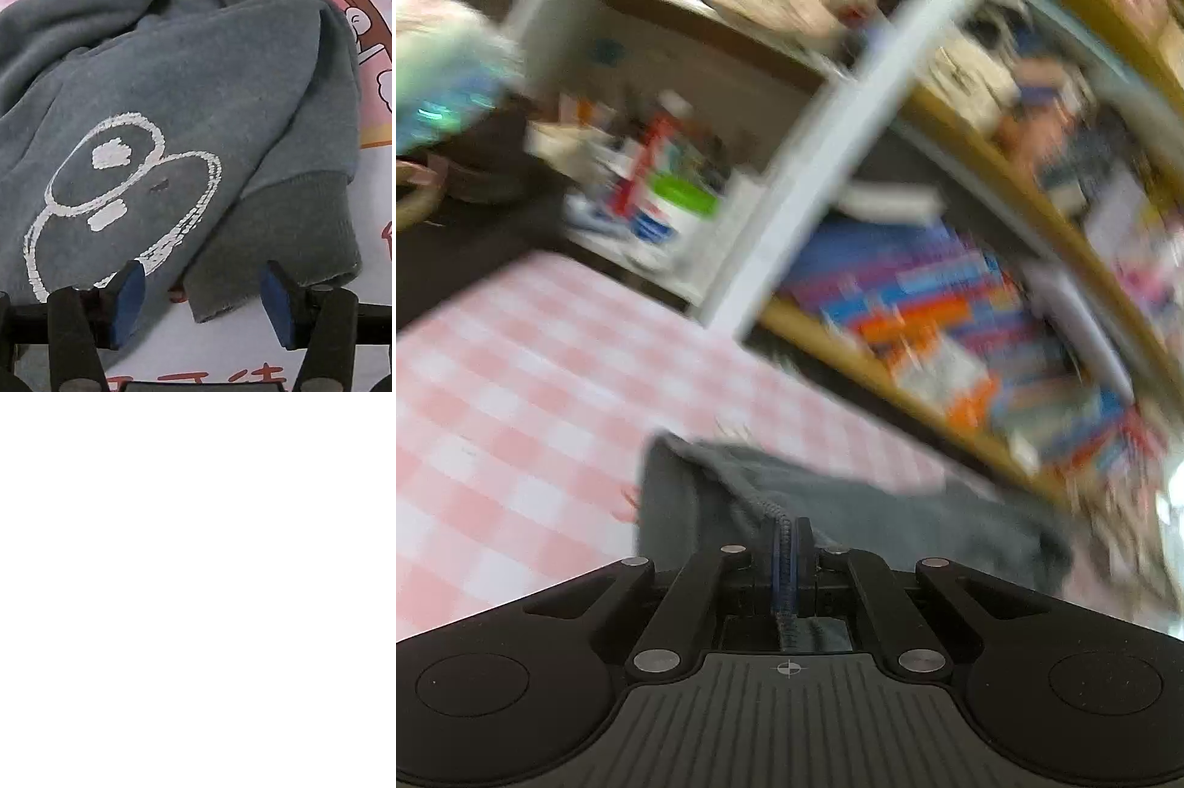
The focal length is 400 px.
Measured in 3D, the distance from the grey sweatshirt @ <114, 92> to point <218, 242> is 115 millimeters.
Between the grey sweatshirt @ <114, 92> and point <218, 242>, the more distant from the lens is the grey sweatshirt @ <114, 92>.
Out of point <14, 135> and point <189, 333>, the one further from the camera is point <14, 135>.
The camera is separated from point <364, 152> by 233 millimeters.
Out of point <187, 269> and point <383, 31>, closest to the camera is point <187, 269>.
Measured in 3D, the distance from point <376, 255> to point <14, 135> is 238 millimeters.
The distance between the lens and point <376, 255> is 201 millimeters.
